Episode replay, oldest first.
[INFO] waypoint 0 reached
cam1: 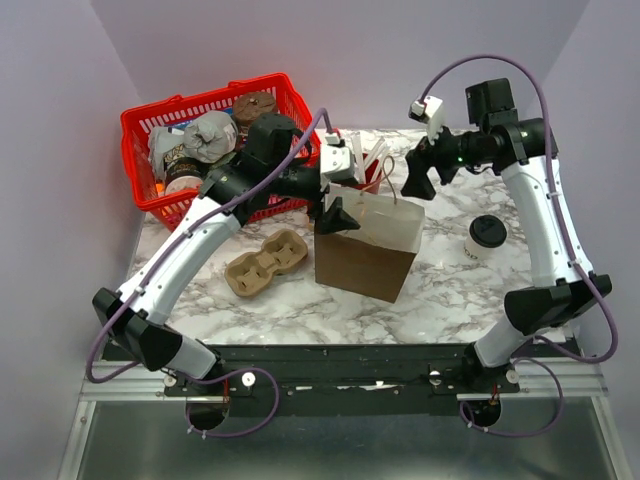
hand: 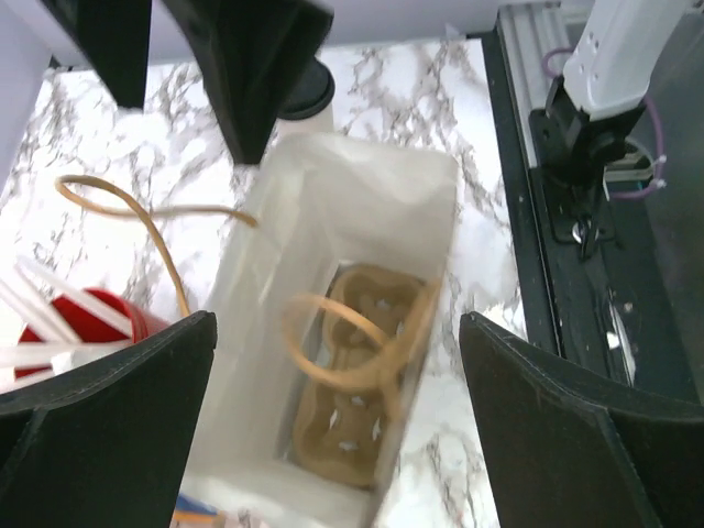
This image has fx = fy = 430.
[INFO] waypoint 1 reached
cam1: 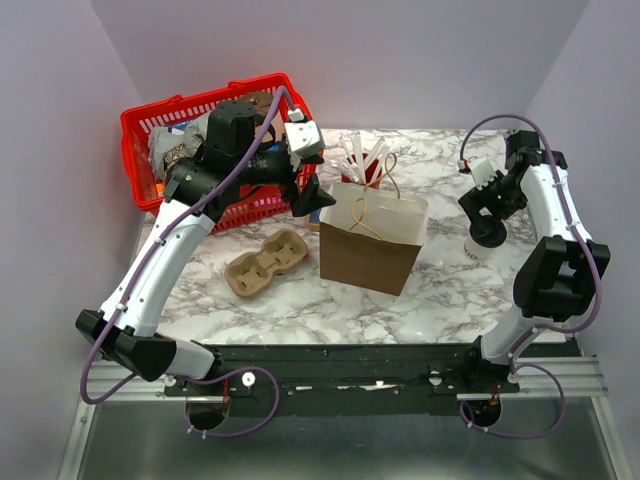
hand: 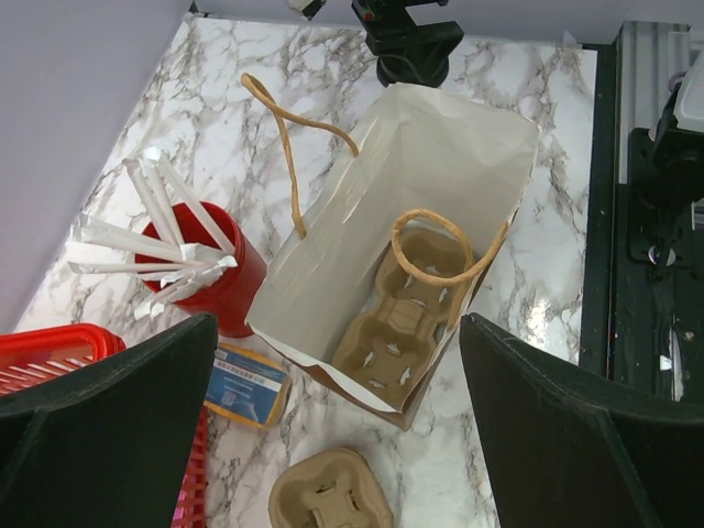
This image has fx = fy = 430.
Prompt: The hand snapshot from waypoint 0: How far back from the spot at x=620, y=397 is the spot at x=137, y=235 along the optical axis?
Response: 0.50 metres

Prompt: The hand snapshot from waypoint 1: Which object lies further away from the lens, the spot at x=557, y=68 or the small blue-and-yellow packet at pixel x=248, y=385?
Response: the spot at x=557, y=68

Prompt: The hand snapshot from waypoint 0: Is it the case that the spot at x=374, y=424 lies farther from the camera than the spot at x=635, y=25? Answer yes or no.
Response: yes

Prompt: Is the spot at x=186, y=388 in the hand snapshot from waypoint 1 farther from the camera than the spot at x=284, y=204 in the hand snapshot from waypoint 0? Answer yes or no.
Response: no

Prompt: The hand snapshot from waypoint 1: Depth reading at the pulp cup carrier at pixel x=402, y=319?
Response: 0.48 metres

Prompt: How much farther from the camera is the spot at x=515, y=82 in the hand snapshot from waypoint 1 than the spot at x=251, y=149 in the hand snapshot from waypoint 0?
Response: 0.44 metres

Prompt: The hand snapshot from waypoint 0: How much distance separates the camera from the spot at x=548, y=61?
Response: 0.62 metres

